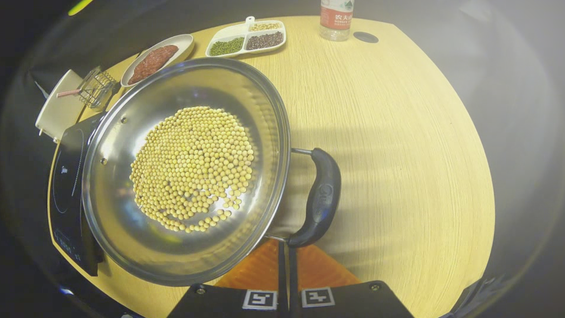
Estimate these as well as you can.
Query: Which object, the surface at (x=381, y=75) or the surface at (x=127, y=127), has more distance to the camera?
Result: the surface at (x=381, y=75)
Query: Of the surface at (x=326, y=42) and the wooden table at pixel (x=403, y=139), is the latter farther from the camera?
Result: nope
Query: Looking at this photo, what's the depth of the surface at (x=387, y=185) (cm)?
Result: about 18.3 centimetres
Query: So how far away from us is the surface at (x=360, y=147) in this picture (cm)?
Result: about 20.5 centimetres
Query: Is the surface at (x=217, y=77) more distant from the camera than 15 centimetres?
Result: yep
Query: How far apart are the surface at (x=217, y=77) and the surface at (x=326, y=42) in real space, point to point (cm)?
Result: about 24.2 centimetres
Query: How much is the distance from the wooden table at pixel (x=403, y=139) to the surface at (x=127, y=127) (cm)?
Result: about 38.5 centimetres
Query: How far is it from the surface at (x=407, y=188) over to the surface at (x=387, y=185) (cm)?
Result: about 2.6 centimetres
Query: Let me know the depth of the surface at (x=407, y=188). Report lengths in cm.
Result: about 17.8 centimetres
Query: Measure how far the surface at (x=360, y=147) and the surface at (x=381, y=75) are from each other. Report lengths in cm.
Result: about 16.2 centimetres
